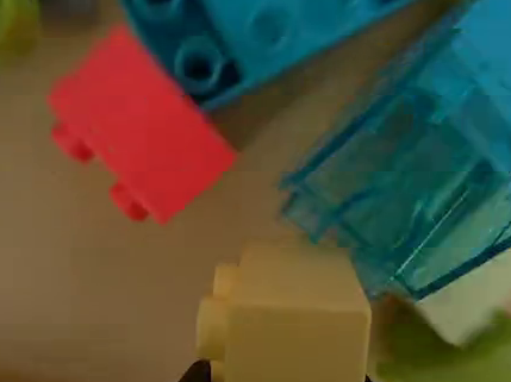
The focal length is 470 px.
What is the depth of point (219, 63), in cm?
8.7
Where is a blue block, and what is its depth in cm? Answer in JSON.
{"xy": [280, 8], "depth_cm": 8.5}
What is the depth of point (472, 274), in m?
0.09
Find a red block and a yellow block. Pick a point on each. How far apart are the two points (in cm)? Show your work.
Red block: at (148, 120), depth ≈ 7.6 cm
Yellow block: at (297, 364), depth ≈ 6.1 cm
Offset across the image ≈ 4.2 cm
Depth offset = 7.6 − 6.1 = 1.5 cm
Straight-line distance = √(offset across the image² + depth offset²) = √(4.2² + 1.5²) = 4.5 cm
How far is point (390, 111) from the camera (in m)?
0.08
